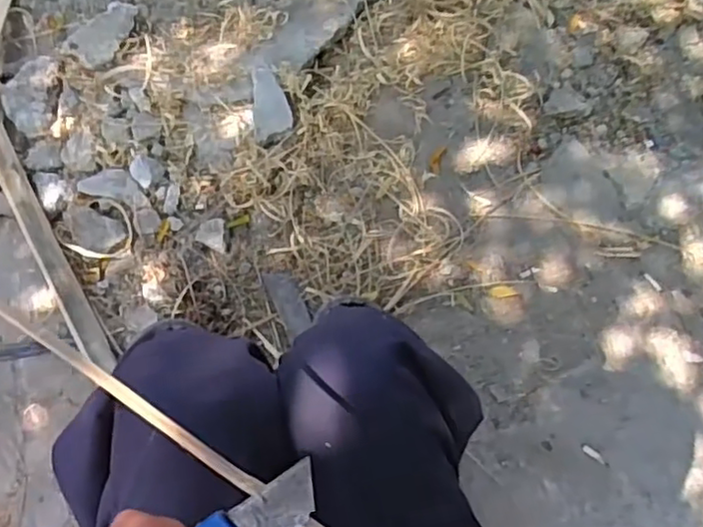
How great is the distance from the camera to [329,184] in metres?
1.12

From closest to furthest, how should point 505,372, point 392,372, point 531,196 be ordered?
point 392,372, point 505,372, point 531,196

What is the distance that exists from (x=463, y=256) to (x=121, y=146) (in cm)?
61.9

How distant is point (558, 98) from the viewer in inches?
50.11

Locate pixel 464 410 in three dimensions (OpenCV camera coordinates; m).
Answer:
(0.086, 0.112, 0.494)

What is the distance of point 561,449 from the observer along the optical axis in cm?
96.3

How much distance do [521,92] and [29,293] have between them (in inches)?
37.64

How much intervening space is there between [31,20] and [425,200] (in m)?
0.83

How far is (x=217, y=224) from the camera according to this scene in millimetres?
1038

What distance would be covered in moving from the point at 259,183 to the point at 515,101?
1.736 ft

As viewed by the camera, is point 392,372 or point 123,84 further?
point 123,84

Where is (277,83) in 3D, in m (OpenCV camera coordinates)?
(-0.130, -0.314, 1.120)

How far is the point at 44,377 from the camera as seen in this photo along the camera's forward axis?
0.95 metres

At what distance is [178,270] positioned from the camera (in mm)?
1004

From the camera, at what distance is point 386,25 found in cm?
128.6

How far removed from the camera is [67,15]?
3.979 ft

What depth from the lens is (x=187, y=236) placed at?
3.427 feet

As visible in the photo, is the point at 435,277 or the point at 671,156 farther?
the point at 671,156

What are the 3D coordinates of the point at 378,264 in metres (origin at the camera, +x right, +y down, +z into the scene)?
(0.044, 0.003, 1.060)

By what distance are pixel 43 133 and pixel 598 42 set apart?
3.636ft

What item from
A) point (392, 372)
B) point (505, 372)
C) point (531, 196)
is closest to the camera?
point (392, 372)

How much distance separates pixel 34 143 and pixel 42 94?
104mm

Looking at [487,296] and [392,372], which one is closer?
[392,372]
